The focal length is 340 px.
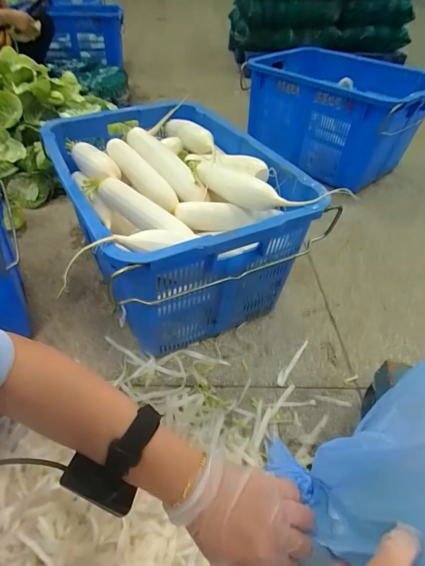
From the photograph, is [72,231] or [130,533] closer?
[130,533]

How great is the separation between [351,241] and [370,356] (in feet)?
1.61

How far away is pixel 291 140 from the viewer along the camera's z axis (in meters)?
1.48

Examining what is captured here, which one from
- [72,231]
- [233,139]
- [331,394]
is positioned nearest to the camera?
[331,394]

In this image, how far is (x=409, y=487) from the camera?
264mm

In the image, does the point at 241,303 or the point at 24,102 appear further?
the point at 24,102

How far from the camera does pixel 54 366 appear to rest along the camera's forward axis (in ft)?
0.91

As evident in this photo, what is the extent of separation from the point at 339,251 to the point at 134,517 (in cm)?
98.9

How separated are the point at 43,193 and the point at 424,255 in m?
1.43

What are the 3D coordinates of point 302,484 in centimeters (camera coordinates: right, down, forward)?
(9.4, 21.5, 35.6)

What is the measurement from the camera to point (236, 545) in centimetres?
27.3

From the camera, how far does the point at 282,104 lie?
1368mm

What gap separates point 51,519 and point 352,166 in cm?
143.1

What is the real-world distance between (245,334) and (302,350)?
0.15m

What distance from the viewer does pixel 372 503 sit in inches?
11.15

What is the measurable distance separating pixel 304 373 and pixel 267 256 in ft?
1.05

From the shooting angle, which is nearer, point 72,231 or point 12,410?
point 12,410

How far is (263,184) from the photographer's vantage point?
2.439 ft

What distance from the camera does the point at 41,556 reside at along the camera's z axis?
474 mm

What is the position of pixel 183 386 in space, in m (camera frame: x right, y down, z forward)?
(-0.071, 0.249, 0.790)

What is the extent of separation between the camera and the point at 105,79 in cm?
202.8

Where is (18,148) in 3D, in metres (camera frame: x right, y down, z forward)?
(-0.757, -0.522, 1.269)

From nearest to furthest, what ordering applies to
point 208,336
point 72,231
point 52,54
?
point 208,336 → point 72,231 → point 52,54
